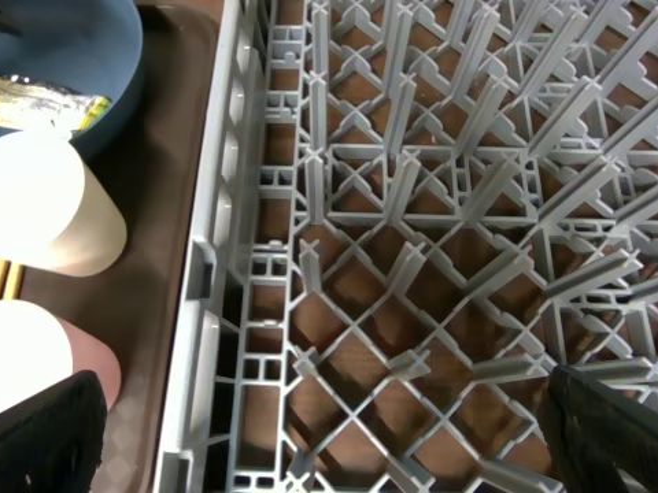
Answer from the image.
Between the wrapper @ (18, 100) and the cream cup @ (32, 206), the distance is 5.4 in.
The wrapper @ (18, 100) appears at a camera distance of 12.5 in.
In the depth comparison of pixel (387, 160) and pixel (202, 375), the closer one is pixel (202, 375).
Pixel (333, 33) has a depth from the camera of 14.5 in.
Along the camera's viewing axis, the cream cup @ (32, 206) is 9.2 in out.
Pixel (291, 311) is at a depth of 11.7 in.
